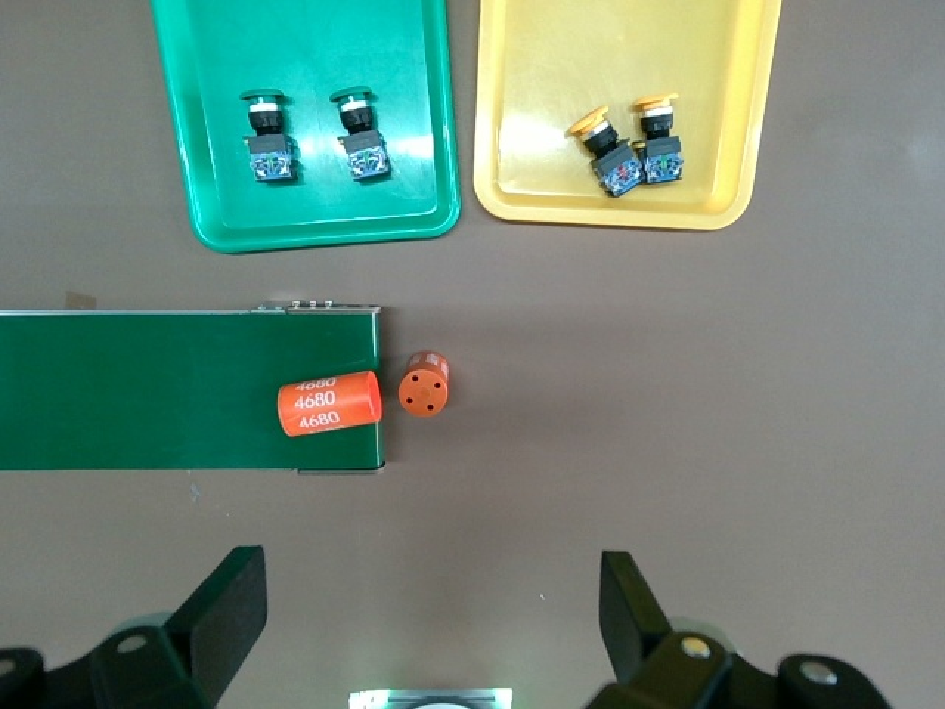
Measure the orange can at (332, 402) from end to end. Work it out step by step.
Physical size: about 9.0 cm
Endpoints: (277, 412), (379, 395)
Size in the image = sqrt((379 - 277)^2 + (412 - 395)^2) = 103 px
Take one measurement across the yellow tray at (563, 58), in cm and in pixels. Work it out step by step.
Physical size: about 26.4 cm
Endpoints: (477, 104), (763, 116)
Size in the image = sqrt((763 - 477)^2 + (116 - 104)^2) = 286 px
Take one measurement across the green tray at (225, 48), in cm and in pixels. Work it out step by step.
Physical size: about 25.1 cm
Endpoints: (175, 128), (450, 107)
Size in the image = sqrt((450 - 175)^2 + (128 - 107)^2) = 276 px
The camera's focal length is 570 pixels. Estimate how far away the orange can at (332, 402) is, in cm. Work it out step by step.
Distance from the camera = focal length * physical size / size in the image = 570 * 9.0 / 103 = 49.8 cm
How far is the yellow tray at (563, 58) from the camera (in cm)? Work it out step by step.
Distance from the camera = focal length * physical size / size in the image = 570 * 26.4 / 286 = 52.6 cm
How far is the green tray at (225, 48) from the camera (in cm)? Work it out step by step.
Distance from the camera = focal length * physical size / size in the image = 570 * 25.1 / 276 = 51.8 cm
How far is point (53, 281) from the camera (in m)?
0.565
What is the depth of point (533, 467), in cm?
62.8
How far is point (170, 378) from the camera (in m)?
0.519
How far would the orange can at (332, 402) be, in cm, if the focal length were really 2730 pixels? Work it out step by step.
Distance from the camera = focal length * physical size / size in the image = 2730 * 9.0 / 103 = 238.5 cm
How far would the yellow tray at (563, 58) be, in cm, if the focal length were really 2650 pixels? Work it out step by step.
Distance from the camera = focal length * physical size / size in the image = 2650 * 26.4 / 286 = 244.6 cm
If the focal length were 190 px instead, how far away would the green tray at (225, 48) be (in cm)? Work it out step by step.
Distance from the camera = focal length * physical size / size in the image = 190 * 25.1 / 276 = 17.3 cm
